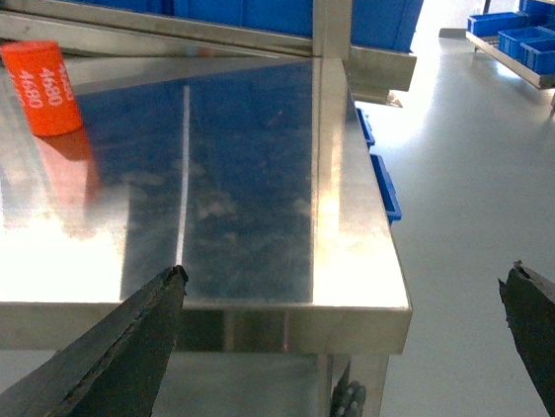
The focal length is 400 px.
would 70cm of forward travel leave the gripper short of the capacitor
Options: Yes | No
Answer: No
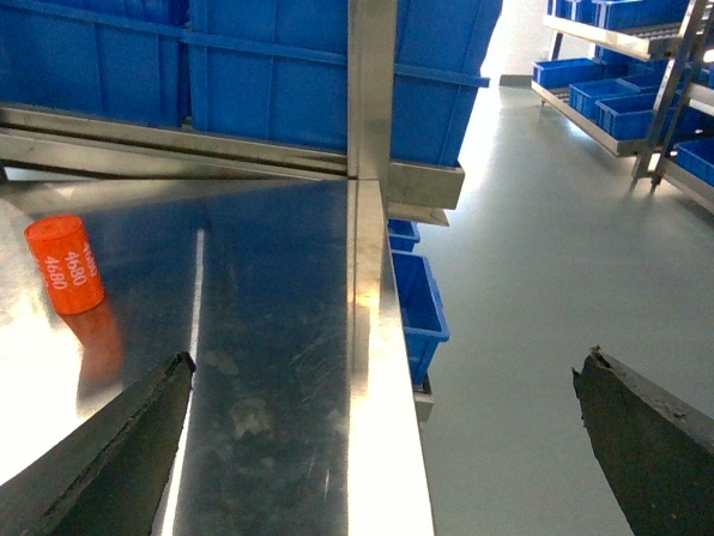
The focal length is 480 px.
would 51cm of forward travel leave the gripper short of the capacitor near [65, 264]
Options: Yes | No
Answer: No
